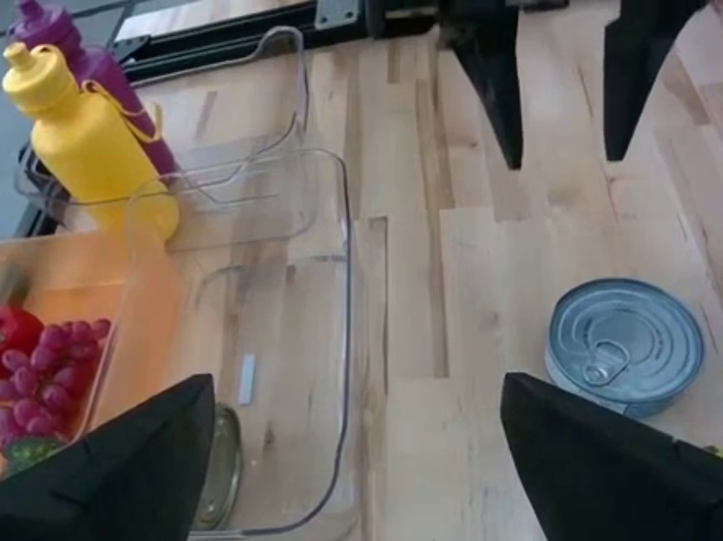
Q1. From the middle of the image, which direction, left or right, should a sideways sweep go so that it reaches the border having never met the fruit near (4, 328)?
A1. Right

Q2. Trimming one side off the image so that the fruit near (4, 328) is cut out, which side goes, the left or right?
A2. Left

